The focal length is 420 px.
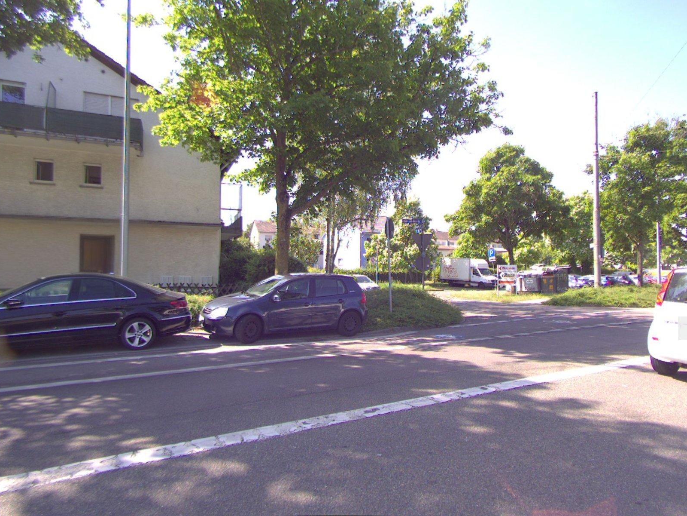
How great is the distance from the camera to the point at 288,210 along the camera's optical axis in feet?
43.0

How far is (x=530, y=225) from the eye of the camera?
30.5 metres

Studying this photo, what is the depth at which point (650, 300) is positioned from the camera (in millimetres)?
6015

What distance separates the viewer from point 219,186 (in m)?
19.7

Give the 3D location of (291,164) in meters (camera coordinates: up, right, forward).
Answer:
(2.92, -1.70, 13.87)

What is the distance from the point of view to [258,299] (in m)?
9.38

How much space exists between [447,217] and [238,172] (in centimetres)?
1761

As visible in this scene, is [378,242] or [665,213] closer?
[665,213]

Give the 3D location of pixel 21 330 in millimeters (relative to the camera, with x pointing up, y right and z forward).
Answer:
(-1206, -5543, 7232)

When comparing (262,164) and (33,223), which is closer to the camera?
(262,164)

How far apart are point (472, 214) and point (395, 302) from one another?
17885 millimetres

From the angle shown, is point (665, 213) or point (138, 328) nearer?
point (138, 328)

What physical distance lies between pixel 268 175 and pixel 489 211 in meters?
17.0

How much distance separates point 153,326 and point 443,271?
140 feet

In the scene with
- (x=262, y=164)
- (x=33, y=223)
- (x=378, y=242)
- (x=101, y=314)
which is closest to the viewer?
(x=101, y=314)

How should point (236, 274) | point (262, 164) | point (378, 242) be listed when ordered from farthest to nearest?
point (378, 242), point (236, 274), point (262, 164)

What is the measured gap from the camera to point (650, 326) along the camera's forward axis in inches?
232

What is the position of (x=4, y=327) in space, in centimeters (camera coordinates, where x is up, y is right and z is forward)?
(-115, -585, 726)

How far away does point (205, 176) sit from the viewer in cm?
1822

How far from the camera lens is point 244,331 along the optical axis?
931cm

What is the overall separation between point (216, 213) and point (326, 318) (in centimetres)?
1031

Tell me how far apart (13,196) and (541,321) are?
1866 cm

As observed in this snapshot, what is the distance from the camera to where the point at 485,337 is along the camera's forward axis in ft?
30.8
